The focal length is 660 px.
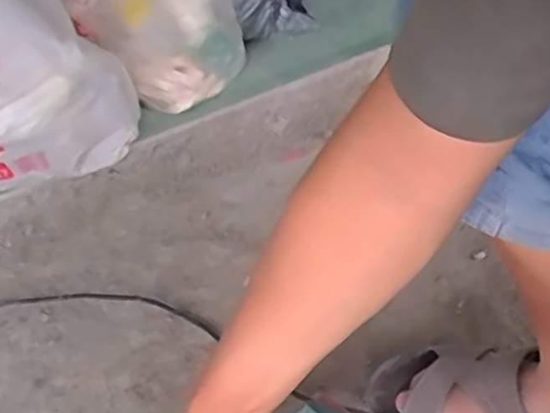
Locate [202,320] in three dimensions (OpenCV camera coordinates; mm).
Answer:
(-85, 137, 776)

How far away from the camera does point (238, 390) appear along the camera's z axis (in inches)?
17.31

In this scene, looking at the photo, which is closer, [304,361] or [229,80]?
[304,361]

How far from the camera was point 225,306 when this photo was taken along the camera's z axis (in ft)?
2.592

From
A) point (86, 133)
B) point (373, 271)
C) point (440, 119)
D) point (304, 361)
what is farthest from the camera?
point (86, 133)

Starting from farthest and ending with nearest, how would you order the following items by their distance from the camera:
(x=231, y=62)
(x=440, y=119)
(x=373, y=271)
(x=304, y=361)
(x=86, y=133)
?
(x=231, y=62), (x=86, y=133), (x=304, y=361), (x=373, y=271), (x=440, y=119)

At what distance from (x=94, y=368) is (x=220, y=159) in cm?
37.5

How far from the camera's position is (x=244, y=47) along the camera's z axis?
1.039 meters

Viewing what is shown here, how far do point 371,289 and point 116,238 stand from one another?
0.605 metres

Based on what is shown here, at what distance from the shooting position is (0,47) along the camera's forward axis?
81.0cm

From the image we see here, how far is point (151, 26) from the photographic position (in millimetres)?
968

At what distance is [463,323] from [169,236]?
415mm

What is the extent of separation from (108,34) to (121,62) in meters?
0.056

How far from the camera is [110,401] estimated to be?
2.365ft

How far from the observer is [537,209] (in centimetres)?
43.1

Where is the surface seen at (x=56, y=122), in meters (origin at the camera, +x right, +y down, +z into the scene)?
(-0.267, -0.099, 0.845)

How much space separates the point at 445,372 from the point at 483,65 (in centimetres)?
43.6

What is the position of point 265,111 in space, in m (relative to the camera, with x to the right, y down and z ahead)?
(-0.012, -0.143, 1.035)

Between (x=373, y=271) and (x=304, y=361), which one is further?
(x=304, y=361)

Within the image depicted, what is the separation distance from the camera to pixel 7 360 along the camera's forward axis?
0.791 metres

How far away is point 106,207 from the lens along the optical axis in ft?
3.195

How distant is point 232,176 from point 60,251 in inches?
10.42
